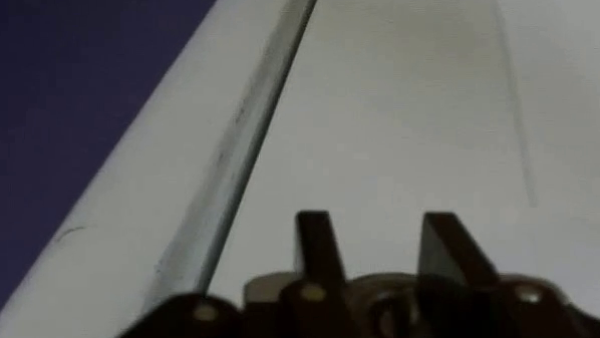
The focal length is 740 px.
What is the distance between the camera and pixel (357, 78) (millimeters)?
Its depth is about 420 mm.
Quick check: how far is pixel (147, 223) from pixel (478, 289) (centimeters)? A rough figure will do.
My estimate is 14 cm.
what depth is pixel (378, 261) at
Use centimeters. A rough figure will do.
Looks like 29 cm.
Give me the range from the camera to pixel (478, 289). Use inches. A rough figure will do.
About 6 in from the camera.
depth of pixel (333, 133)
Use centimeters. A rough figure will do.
Pixel (333, 133) sits about 37 cm away.
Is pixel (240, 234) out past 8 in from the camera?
Yes
